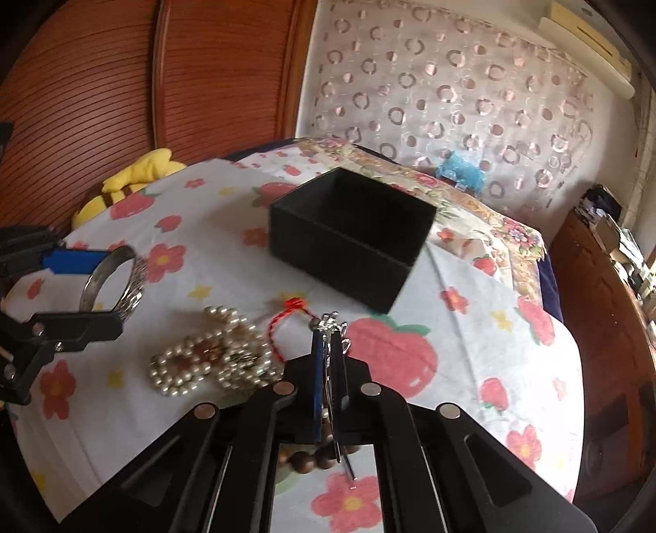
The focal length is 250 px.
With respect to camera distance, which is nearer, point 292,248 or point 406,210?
point 292,248

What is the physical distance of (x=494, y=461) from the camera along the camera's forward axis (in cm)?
4.2

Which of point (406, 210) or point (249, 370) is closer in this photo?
point (249, 370)

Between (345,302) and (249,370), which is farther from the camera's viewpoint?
(345,302)

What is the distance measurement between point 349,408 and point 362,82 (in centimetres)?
221.1

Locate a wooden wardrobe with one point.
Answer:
(123, 82)

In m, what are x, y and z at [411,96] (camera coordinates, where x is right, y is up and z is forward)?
(0.639, 1.364, 1.486)

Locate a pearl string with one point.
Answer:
(213, 361)

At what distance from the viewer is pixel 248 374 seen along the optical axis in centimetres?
14.7

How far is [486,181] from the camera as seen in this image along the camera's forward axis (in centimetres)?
158.1

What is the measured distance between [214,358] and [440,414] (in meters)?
0.145

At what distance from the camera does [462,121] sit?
1424mm

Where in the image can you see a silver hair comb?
(328, 324)

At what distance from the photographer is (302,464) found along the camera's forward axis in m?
0.103

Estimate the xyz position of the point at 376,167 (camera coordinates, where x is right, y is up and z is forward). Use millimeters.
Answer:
(261, 571, 1216)

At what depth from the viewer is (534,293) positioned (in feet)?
2.352

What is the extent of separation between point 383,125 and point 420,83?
485mm

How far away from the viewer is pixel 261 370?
0.150 meters

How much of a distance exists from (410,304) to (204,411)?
19.8 cm

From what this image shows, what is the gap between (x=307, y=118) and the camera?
1983 millimetres
